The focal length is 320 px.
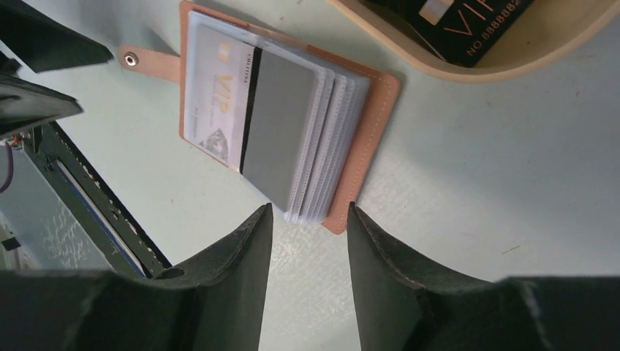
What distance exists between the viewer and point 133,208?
0.365 metres

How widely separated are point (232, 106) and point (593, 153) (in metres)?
0.191

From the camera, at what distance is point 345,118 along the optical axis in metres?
0.161

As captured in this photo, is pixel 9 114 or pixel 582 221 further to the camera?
pixel 9 114

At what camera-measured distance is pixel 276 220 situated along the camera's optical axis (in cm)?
23.9

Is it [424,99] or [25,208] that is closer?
[424,99]

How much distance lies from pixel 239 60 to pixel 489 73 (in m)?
0.146

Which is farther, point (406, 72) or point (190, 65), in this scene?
point (190, 65)

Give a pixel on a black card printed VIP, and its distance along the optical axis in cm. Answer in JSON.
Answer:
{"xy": [468, 25], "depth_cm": 11.9}

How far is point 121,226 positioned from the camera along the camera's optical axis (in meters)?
0.396

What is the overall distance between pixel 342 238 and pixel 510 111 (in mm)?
121

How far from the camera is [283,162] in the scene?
185 mm

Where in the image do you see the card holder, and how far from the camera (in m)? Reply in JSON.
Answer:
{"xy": [369, 124], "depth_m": 0.168}

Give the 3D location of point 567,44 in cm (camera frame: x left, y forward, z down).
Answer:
(-7.2, 8.8, -3.7)

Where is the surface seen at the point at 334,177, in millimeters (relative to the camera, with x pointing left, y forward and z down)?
(-13, 183, 1)

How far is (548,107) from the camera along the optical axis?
0.129 m

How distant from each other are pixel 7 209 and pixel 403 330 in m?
0.922

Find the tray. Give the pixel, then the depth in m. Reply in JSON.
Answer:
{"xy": [512, 67], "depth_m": 0.096}

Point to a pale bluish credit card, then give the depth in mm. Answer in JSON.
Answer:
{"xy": [213, 91], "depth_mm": 216}

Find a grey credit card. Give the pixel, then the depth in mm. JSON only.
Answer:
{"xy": [281, 128], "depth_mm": 179}

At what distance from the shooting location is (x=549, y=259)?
147 mm

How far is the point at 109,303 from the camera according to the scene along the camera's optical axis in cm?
3.4
